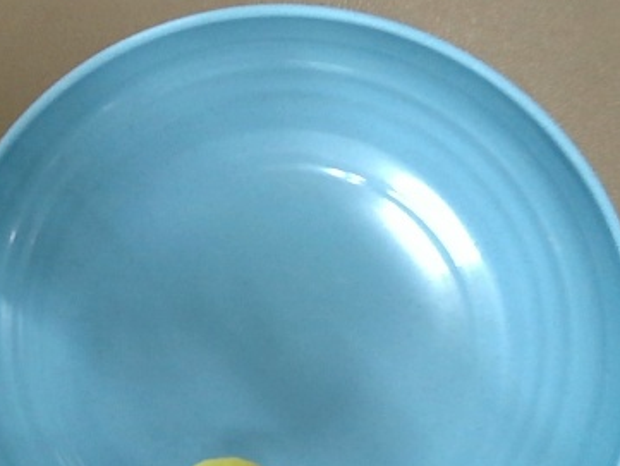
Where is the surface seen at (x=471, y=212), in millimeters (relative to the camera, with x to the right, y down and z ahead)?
(46, -6, 194)

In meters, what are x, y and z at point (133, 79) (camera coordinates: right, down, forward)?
(-0.048, -0.041, 0.178)

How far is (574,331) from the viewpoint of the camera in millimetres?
192

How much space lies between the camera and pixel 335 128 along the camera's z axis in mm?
191

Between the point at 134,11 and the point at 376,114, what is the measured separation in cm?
7.7

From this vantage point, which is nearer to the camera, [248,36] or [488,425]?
[248,36]

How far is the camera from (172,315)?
7.90 inches

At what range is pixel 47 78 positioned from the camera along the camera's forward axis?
19.9cm

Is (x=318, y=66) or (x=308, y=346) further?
(x=308, y=346)

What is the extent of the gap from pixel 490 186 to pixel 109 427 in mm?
137

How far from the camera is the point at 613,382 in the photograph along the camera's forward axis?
0.612 feet

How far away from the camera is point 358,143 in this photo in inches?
7.54

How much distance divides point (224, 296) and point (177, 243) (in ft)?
0.070

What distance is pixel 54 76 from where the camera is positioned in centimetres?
19.9

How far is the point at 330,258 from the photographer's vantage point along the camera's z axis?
19.8cm

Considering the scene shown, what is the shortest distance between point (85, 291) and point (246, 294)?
4.9 centimetres

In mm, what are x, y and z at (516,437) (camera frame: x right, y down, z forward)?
(62, 62, 201)

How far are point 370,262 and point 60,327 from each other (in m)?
0.096

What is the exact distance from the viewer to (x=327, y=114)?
0.620 ft

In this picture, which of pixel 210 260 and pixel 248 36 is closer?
pixel 248 36

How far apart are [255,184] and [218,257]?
0.079 feet
